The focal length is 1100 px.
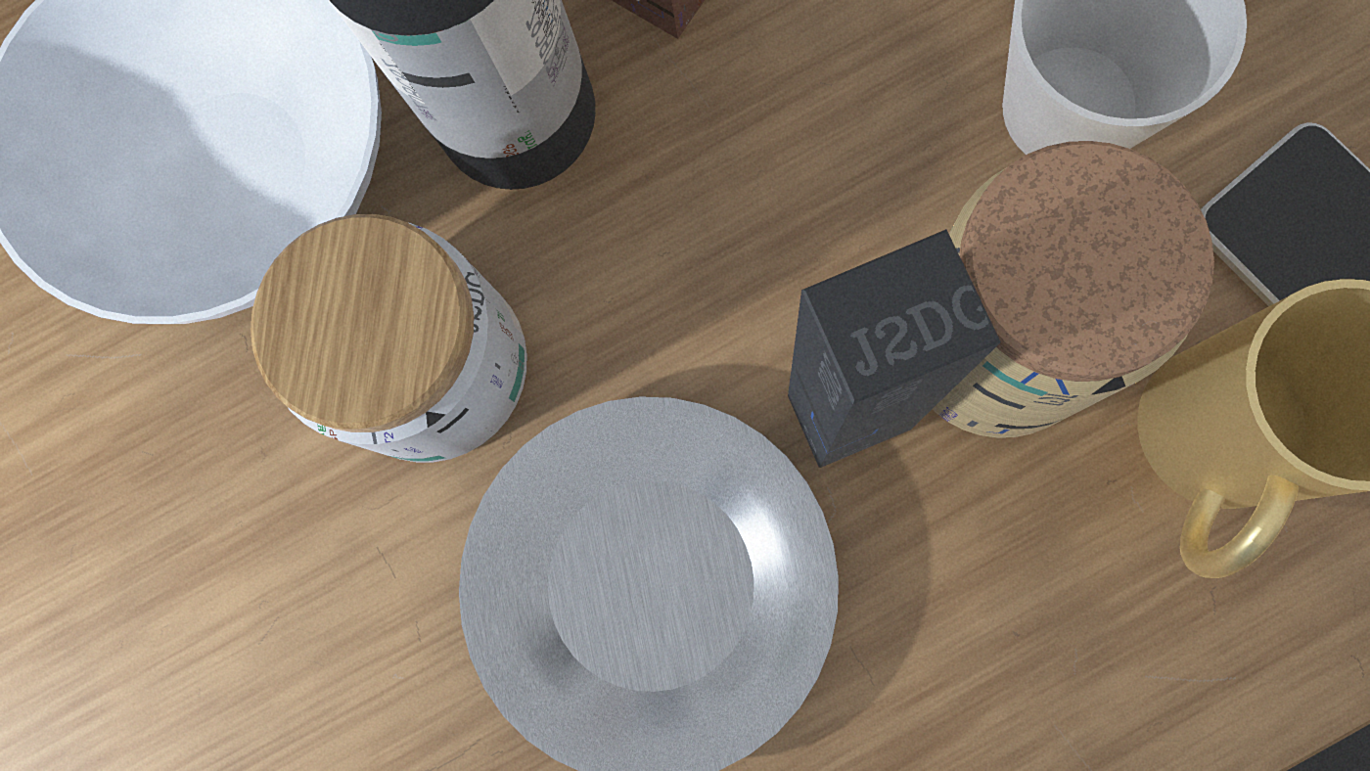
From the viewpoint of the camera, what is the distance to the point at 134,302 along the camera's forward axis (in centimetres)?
48.2

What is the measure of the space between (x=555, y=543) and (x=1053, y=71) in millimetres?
309

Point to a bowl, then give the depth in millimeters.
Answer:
[177,147], 524 millimeters

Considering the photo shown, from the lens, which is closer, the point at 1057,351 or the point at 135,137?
the point at 1057,351

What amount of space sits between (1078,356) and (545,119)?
238 mm

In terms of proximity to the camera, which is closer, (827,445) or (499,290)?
(827,445)

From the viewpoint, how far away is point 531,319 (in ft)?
1.647

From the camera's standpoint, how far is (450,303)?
405 mm

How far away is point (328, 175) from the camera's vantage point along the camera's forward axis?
0.514 metres

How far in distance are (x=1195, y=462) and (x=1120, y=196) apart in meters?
0.134

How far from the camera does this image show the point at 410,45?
0.372m

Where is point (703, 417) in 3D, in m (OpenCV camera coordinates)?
(0.008, 0.014, 0.470)

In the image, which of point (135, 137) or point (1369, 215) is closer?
point (1369, 215)

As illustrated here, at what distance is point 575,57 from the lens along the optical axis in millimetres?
462

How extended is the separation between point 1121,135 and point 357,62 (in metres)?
0.327

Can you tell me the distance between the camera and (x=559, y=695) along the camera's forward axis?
462mm

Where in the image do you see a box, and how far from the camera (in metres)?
(885,346), 0.297 metres

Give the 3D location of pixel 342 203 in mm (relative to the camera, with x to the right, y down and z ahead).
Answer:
(-155, -83, 498)

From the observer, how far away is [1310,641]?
45.5cm
